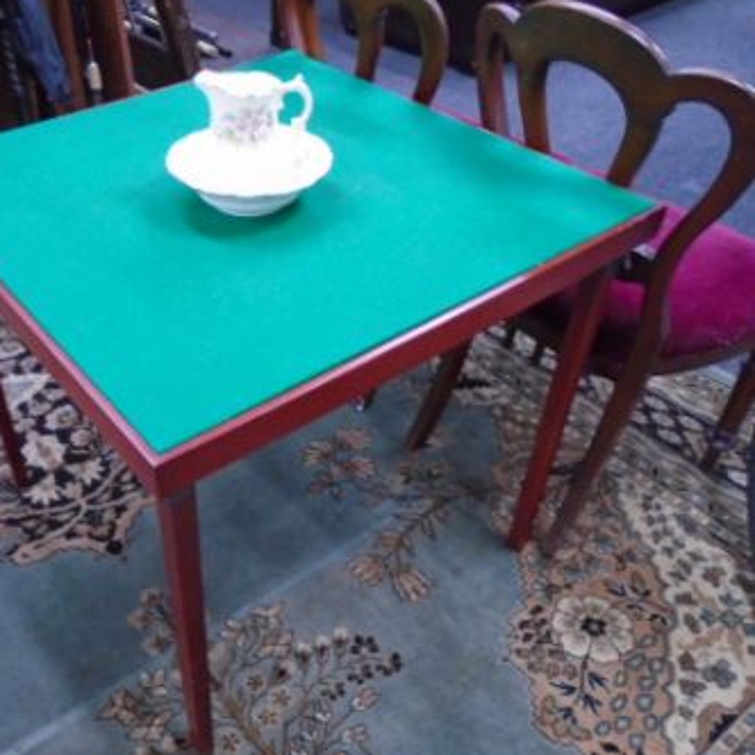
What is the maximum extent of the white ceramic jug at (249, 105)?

0.16 metres.

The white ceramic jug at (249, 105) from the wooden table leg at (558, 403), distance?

0.71 metres.

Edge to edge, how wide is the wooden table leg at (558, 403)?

0.04 metres.

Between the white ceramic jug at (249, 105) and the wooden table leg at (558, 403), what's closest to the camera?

The white ceramic jug.

